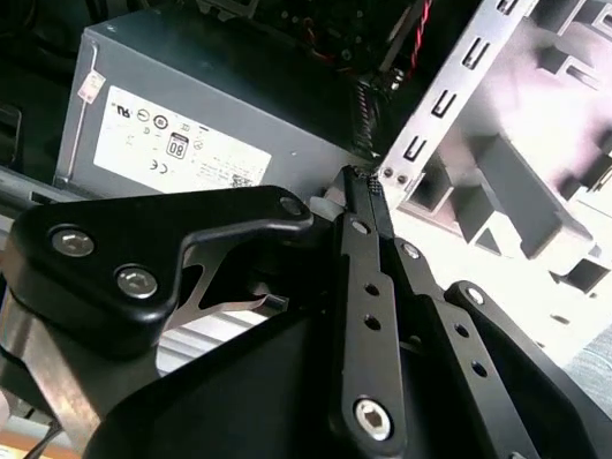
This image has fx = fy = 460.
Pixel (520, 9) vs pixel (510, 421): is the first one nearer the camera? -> No.
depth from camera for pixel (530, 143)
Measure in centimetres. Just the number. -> 36.0
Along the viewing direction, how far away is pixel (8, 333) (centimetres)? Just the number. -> 8.1
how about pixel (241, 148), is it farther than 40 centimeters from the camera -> No.
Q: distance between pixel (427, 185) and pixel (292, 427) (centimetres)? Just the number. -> 32.6
